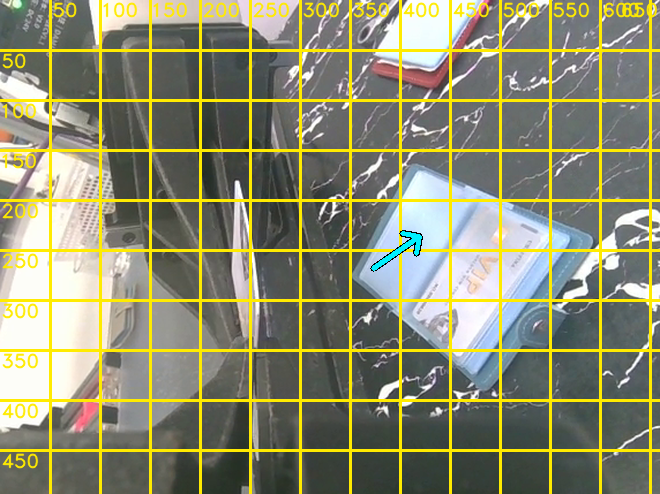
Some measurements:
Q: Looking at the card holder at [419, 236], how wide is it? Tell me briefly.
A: Something like 102mm.
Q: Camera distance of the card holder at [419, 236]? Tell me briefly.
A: I'd say 364mm.
